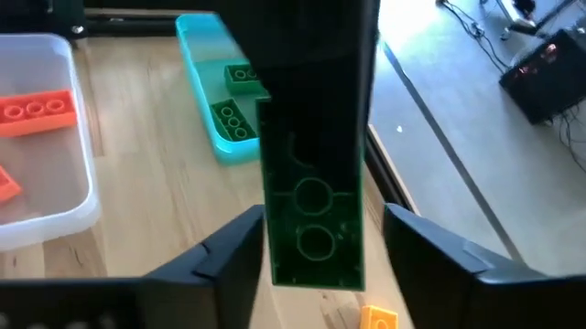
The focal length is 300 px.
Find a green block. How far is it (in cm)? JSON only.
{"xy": [243, 82], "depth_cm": 38.4}
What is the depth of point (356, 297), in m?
0.324
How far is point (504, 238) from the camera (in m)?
1.721
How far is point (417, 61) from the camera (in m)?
2.268
